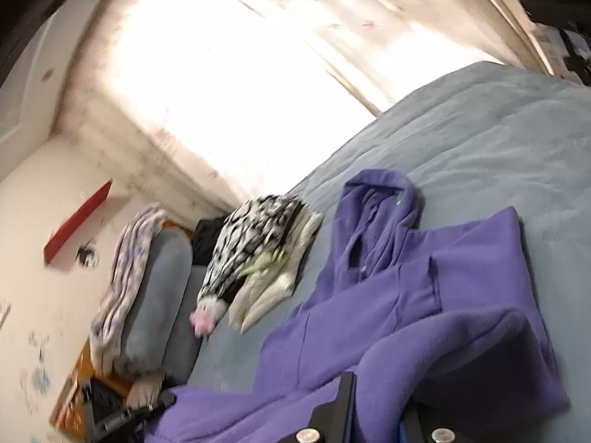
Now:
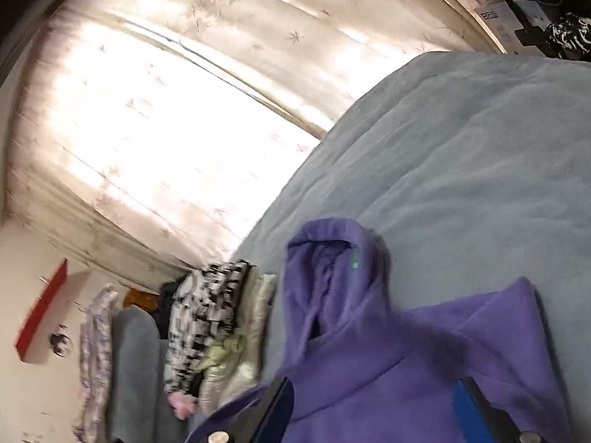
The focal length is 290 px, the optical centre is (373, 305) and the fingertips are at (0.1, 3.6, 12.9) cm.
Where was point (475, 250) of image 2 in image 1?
[487, 198]
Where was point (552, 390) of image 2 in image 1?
[523, 270]
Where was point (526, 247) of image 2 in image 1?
[519, 197]
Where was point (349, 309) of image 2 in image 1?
[389, 230]
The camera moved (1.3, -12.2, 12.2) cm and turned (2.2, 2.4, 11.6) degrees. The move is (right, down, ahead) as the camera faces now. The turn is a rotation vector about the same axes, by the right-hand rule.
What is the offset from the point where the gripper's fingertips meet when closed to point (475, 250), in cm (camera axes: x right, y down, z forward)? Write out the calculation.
Match in image 1: (487, 198)
Lens distortion: too large to triangulate
Depth by eye ~ 29.2 cm
Right of the camera ~ 11.0 cm
Down from the camera ~ -5.9 cm
From the fingertips = (right, down, depth) - fingertips = (11.0, -5.9, 29.2) - (0.1, 3.6, 12.9) = (10.9, -9.5, 16.3) cm
Between the fingers? no
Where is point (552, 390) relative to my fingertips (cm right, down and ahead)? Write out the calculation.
Match in image 1: (523, 270)
Lens distortion: too large to triangulate
Depth by eye ~ 16.5 cm
Right of the camera ~ 12.3 cm
Down from the camera ~ 5.8 cm
From the fingertips = (right, down, depth) - fingertips = (12.3, 5.8, 16.5) - (0.1, 3.6, 12.9) = (12.2, 2.2, 3.6) cm
Between the fingers? no
